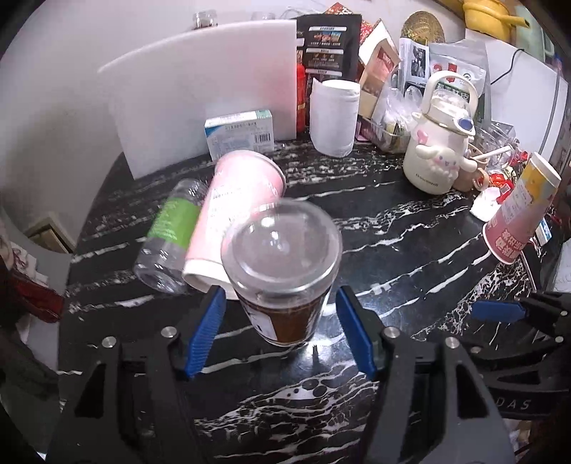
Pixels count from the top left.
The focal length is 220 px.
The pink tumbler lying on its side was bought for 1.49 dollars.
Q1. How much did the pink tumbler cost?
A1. The pink tumbler cost 1.49 dollars.

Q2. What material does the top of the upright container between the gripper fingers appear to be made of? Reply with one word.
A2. Metal

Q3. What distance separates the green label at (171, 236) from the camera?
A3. About 0.195 m from the camera.

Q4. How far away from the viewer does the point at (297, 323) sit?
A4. 0.115 m or so.

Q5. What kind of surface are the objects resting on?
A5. They are resting on a dark, shiny surface with white marble-like veins.

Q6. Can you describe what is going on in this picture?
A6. A gripper with blue-lined fingers is around an upright container with a silver top, and another black and blue gripper is visible at the right edge. A pink tumbler and a container with a green band lie behind the upright one. Bags, a small box, a white canister and a cartoon-style jug are grouped toward the back.

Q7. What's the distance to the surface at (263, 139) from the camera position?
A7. About 0.377 m.

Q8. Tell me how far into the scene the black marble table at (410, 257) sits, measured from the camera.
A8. Depth: 0.231 m.

